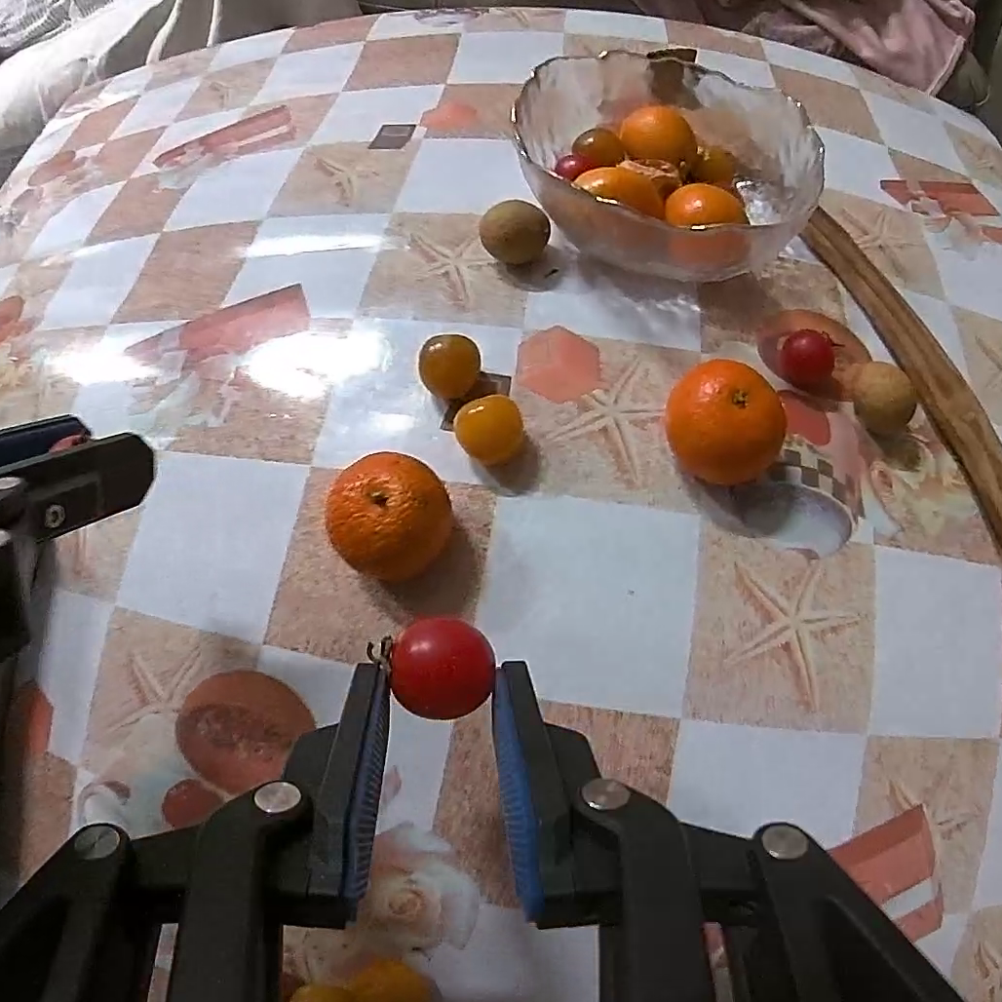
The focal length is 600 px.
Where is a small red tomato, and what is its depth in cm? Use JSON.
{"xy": [443, 661], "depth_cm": 11.4}
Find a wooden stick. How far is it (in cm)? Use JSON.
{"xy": [832, 239], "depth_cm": 19.2}
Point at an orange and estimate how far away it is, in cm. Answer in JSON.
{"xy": [724, 419], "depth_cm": 15.5}
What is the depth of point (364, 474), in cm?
16.9
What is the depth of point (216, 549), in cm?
20.0
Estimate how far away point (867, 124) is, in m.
0.222
